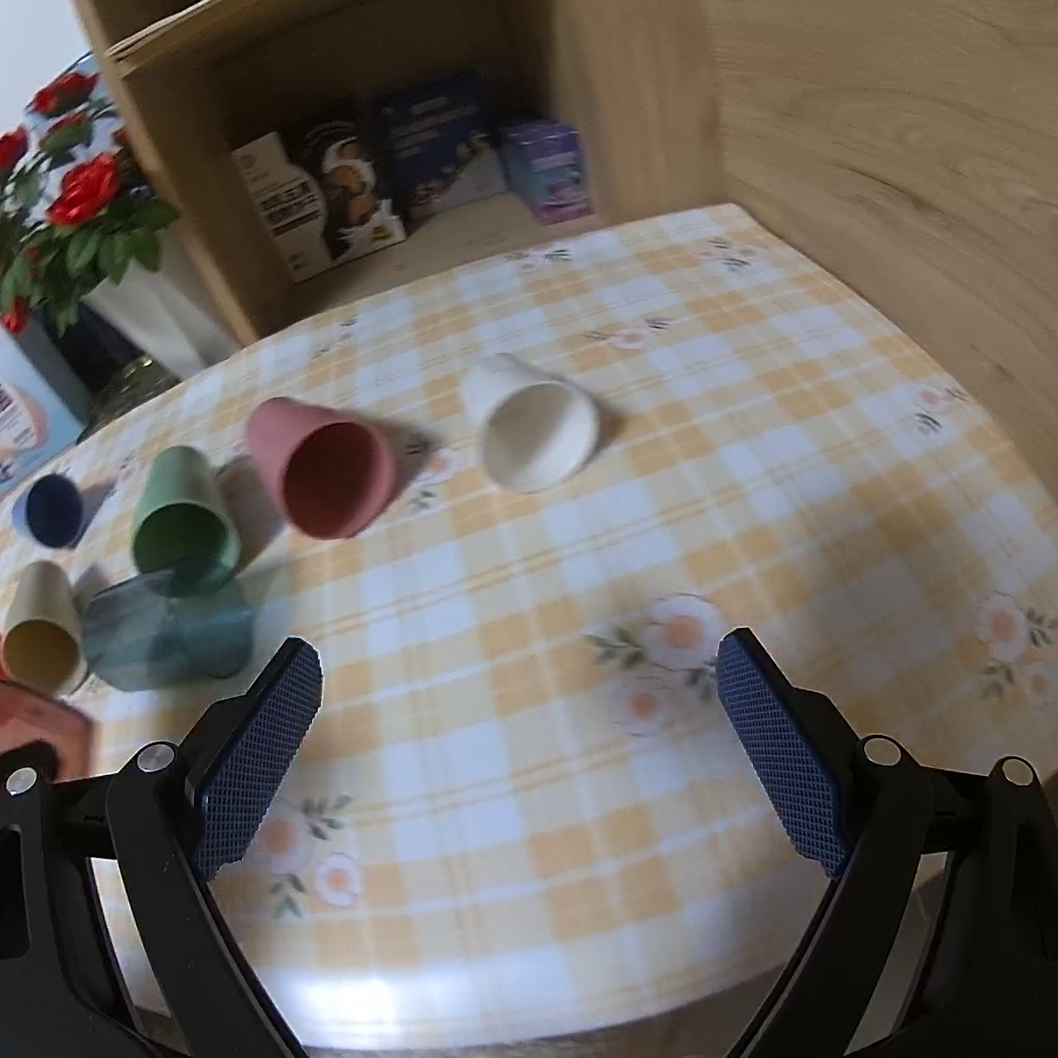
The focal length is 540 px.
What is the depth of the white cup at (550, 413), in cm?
28.6
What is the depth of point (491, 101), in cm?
60.7
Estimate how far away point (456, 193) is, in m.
0.689
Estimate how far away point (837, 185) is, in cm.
31.8
